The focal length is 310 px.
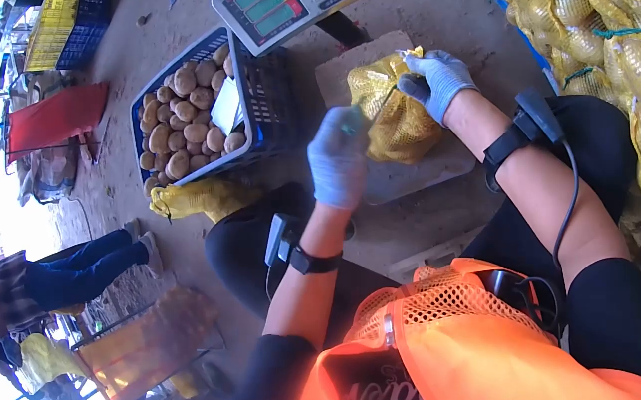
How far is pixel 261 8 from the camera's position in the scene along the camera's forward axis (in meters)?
0.459

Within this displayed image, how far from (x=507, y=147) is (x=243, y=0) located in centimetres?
48.3

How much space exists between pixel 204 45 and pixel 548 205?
842mm

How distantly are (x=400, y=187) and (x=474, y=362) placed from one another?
0.564 m

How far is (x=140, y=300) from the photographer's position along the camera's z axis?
1604 millimetres

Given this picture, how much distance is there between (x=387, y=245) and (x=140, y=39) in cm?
159.1

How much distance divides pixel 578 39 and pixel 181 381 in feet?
6.806

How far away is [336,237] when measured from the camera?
38.4 centimetres

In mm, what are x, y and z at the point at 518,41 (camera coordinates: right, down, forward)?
(477, -423, 585)

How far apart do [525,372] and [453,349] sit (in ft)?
0.209

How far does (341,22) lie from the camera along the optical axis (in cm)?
57.7

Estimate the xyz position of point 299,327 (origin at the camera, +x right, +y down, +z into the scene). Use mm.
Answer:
(-31, 162, 370)

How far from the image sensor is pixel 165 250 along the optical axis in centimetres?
137.5

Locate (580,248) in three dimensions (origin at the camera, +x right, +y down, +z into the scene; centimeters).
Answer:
(25.8, 4.5, 22.4)

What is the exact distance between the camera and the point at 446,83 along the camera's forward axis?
0.311 metres

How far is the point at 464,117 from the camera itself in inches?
12.16

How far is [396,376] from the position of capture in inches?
9.41

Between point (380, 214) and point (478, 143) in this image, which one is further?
point (380, 214)

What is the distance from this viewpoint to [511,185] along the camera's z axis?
0.937ft
